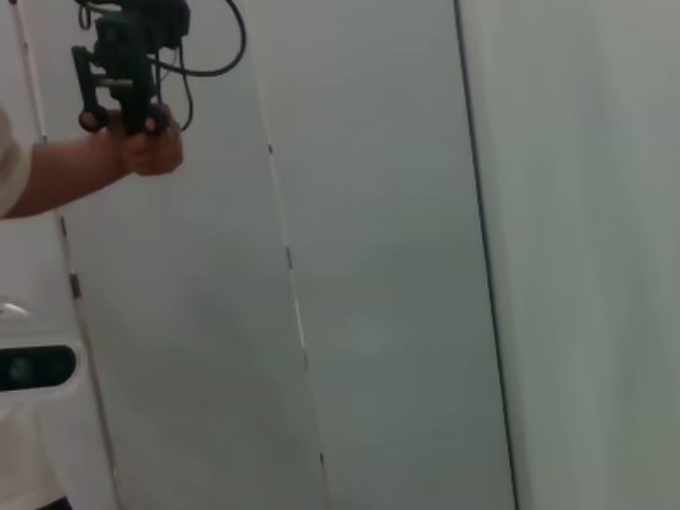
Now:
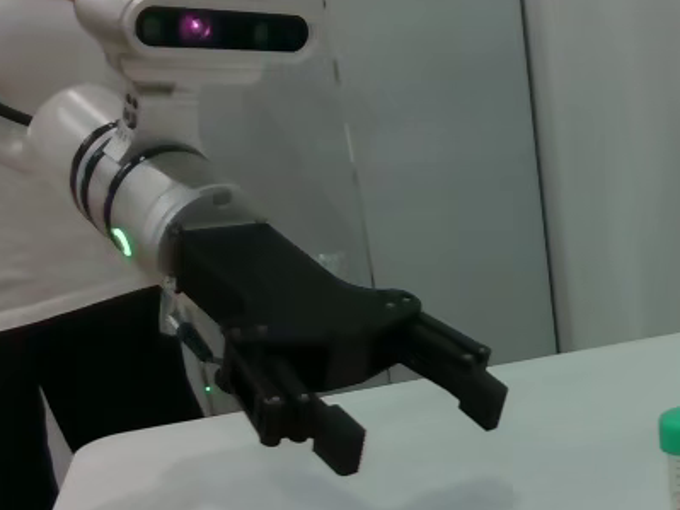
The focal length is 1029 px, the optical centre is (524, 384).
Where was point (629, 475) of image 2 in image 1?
out of view
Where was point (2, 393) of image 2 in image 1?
out of view
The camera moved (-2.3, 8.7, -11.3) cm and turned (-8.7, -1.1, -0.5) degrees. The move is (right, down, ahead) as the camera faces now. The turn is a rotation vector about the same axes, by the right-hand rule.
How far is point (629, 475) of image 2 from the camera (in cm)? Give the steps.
Same point in image 1: out of view, so can't triangulate
Depth ≈ 62.2 cm
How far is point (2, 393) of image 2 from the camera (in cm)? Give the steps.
Same point in image 1: out of view, so can't triangulate
Depth ≈ 111.9 cm
